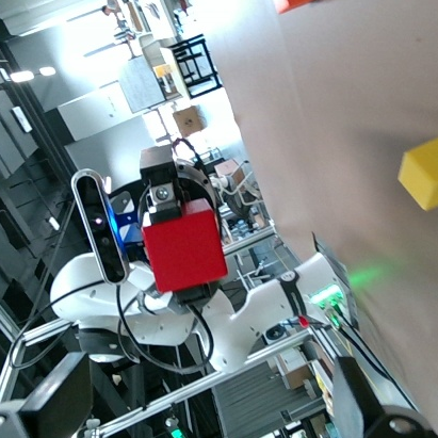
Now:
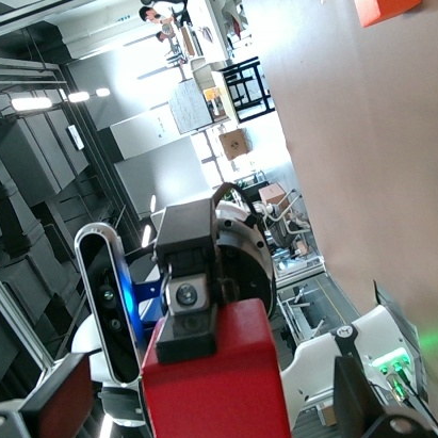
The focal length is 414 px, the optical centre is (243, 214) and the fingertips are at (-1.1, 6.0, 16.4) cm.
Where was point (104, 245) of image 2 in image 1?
[94, 184]
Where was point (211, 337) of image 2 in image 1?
[179, 210]
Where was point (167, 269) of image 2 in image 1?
[148, 182]
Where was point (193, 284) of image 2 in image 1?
[165, 187]
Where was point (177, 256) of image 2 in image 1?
[153, 174]
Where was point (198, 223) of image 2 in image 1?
[164, 155]
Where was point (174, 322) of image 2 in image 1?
[156, 207]
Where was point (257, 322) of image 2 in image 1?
[203, 205]
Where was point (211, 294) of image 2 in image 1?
[176, 194]
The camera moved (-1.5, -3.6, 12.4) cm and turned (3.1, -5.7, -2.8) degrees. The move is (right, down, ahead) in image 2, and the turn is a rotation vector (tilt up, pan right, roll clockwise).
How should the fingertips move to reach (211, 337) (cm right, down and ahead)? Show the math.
Match in image 1: (179, 210)
Lens distortion: small
Corrected for the turn = (179, 210) rotated by (-3.1, 5.7, 2.8) degrees = (220, 230)
Parallax in y = 230 - 337 = -107 px
Pixels from centre = 230 - 214 = 16 px
Depth = (focal length · move down - pixels from centre · move ahead) / parallax = (414 · (-3.6) - 16 · 12.4) / (-107) = (-1490.4 - 198.4) / (-107) = -1688.8 / (-107) = 15.8 cm
Right of the camera = (x - centre x) · depth / focal length = (211 - 243) · 15.8 / 414 = -1.2 cm
Down from the camera = (y - centre y) · depth / focal length = (337 - 214) · 15.8 / 414 = 4.7 cm
From the fingertips = (right, down, depth) - fingertips = (-1.2, 4.7, 15.8) - (-1.1, 6.0, 16.4) = (-0.1, -1.3, -0.6) cm
Between the fingers? maybe
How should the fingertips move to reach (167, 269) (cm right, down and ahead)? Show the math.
Match in image 1: (148, 182)
Lens distortion: small
Corrected for the turn = (148, 182) rotated by (-3.1, 5.7, 2.8) degrees = (192, 201)
Parallax in y = 201 - 269 = -68 px
Pixels from centre = 201 - 214 = -13 px
Depth = (focal length · move down - pixels from centre · move ahead) / parallax = (414 · (-3.6) - (-13) · 12.4) / (-68) = (-1490.4 - (-161.2)) / (-68) = -1329.2 / (-68) = 19.5 cm
Right of the camera = (x - centre x) · depth / focal length = (167 - 243) · 19.5 / 414 = -3.6 cm
Down from the camera = (y - centre y) · depth / focal length = (269 - 214) · 19.5 / 414 = 2.6 cm
From the fingertips = (right, down, depth) - fingertips = (-3.6, 2.6, 19.5) - (-1.1, 6.0, 16.4) = (-2.5, -3.4, 3.1) cm
Between the fingers? no
